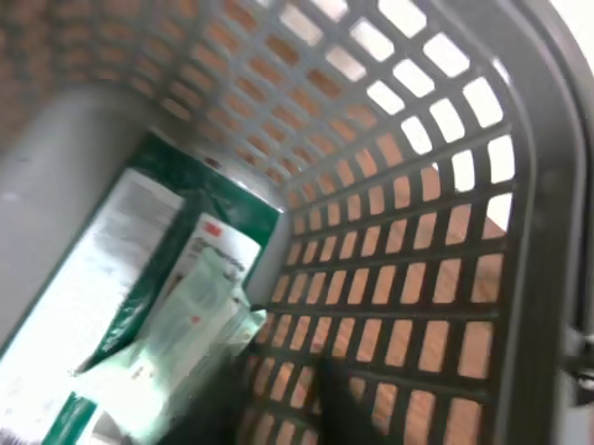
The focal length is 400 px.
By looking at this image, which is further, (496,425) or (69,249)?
(69,249)

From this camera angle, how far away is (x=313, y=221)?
361mm

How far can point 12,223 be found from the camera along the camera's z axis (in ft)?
0.884

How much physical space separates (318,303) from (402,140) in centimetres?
13.1

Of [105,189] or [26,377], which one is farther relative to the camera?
[105,189]

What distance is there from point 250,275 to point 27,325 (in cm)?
17.0

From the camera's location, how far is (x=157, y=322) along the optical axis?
299mm

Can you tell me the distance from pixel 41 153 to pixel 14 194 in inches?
1.45

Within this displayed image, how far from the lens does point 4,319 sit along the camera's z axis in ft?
0.842

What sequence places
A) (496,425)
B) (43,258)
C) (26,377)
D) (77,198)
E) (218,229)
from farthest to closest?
(218,229), (77,198), (43,258), (26,377), (496,425)

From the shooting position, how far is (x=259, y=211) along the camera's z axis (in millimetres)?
368

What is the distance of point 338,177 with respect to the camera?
1.076ft

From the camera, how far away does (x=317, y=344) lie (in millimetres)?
277

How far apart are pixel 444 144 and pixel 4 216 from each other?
30.3cm

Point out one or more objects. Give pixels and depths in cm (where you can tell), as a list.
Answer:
- grey basket (566, 186)
- green-and-white packet (120, 323): 29.1 cm

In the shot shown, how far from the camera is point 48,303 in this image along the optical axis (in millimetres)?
270

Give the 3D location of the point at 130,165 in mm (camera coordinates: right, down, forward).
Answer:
(-136, -47, 320)

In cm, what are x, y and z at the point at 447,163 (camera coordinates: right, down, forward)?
(9.6, -3.8, 26.5)
